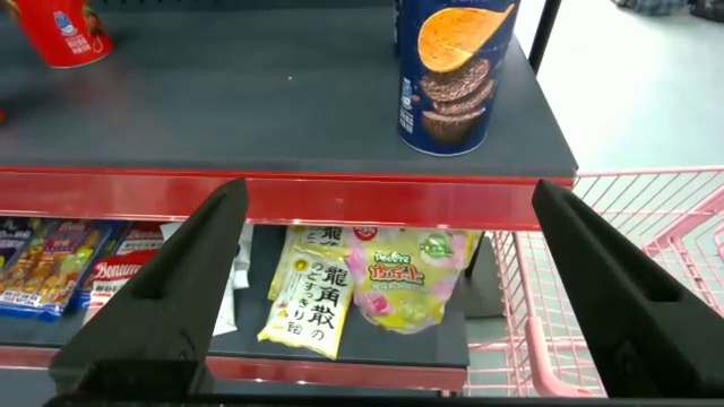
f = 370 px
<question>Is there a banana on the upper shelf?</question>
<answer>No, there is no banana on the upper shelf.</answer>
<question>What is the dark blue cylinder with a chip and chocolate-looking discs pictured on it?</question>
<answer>It is a canister of snacks.</answer>
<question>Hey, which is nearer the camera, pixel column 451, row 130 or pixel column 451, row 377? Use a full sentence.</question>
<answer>Comparing pixel column 451, row 130 and pixel column 451, row 377, the smaller distance from the camera belongs to pixel column 451, row 130.</answer>
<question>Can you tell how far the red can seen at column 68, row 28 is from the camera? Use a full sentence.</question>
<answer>From the viewpoint of this photo, the red can seen at column 68, row 28 is 35.7 cm away.</answer>
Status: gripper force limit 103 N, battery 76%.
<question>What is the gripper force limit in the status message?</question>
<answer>The gripper force limit is 103 N.</answer>
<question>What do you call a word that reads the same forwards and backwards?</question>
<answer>A palindrome</answer>
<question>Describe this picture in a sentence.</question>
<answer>A gripper reaches toward a dark store-style shelf with red edges, holding snack canisters on top and bags of sweets below, with a pink wire basket at the right.</answer>
